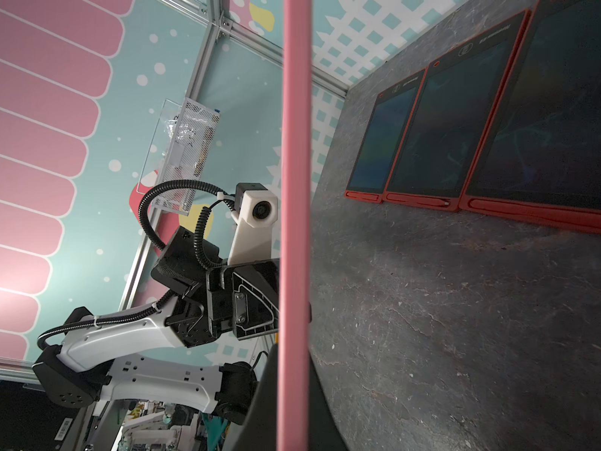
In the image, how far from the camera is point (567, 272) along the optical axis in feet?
0.643

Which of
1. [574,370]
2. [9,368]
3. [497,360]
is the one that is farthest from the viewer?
[9,368]

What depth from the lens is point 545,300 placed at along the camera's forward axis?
0.204m

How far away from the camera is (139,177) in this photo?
69.6 cm

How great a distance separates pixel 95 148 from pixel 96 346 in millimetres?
530

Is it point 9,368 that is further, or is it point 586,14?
point 9,368

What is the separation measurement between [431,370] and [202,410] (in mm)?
421

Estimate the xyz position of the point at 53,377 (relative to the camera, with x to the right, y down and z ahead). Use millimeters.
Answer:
(-361, 207, 360)

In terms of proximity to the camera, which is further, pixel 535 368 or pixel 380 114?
pixel 380 114

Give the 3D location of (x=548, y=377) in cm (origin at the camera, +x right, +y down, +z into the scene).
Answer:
(17.9, 10.2, 19.1)

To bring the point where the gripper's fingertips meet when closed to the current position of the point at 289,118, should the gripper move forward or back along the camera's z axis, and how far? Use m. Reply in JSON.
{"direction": "back", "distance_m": 0.042}

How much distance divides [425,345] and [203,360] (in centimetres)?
75.9

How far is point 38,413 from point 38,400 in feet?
0.105

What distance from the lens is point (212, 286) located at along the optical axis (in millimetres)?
264

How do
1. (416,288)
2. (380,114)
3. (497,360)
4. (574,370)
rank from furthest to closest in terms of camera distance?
(380,114), (416,288), (497,360), (574,370)

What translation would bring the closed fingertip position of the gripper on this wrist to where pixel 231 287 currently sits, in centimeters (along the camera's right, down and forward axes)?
(-7.0, 1.2, 16.6)

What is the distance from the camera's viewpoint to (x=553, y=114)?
0.233 meters

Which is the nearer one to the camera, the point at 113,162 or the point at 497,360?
the point at 497,360

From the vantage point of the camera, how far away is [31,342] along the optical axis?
2.213 feet

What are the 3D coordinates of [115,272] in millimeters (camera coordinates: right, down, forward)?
(-534, 125, 710)

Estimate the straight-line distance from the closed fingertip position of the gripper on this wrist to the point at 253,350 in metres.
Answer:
0.861

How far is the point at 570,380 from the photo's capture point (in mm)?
180

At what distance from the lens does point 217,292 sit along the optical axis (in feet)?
0.851

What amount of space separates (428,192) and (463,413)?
22.7 centimetres

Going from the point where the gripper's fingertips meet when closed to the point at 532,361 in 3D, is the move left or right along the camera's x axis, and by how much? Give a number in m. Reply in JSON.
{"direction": "right", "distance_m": 0.179}

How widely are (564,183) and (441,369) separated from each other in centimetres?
19.0

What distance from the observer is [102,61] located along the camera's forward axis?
63.7 cm
